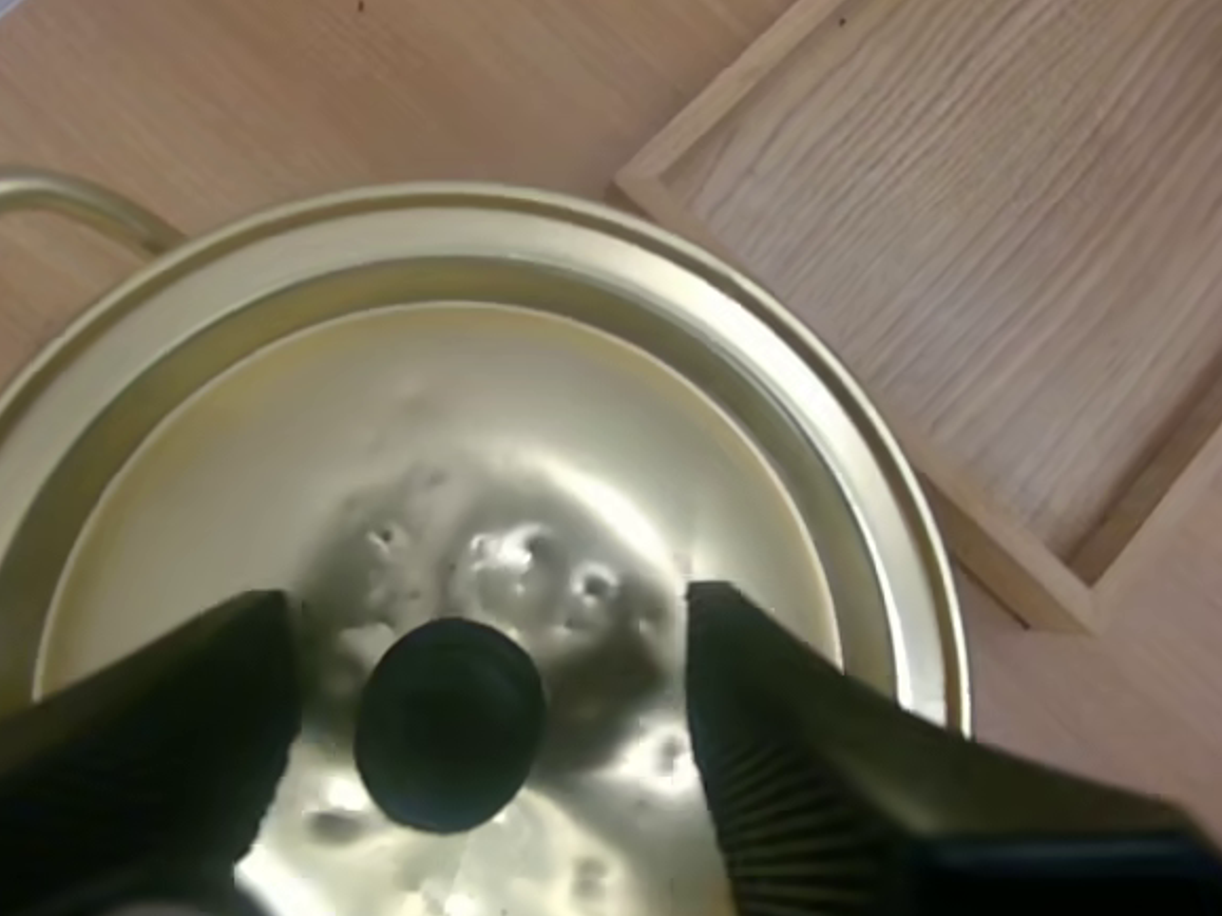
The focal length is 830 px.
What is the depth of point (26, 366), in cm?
12.8
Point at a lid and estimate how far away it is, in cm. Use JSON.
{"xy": [528, 416], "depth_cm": 14.0}
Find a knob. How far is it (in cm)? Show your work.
Pixel: (448, 718)
Opposite edges: (414, 828), (481, 626)
Size in the image = sqrt((481 - 414)^2 + (828 - 626)^2) = 213 px
True size ≈ 2.8 cm
Depth = focal length * true size / size in the image = 830 * 2.8 / 213 = 10.9 cm
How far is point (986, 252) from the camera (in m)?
0.223
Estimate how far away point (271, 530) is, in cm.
13.4
